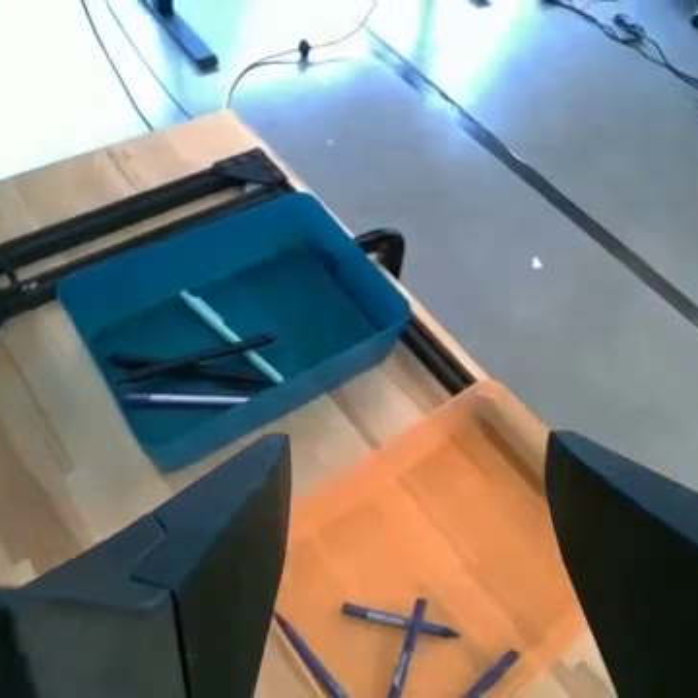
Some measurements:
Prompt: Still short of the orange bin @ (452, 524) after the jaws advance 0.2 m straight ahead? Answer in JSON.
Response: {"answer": true}

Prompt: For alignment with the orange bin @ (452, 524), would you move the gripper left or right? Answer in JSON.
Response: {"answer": "right"}

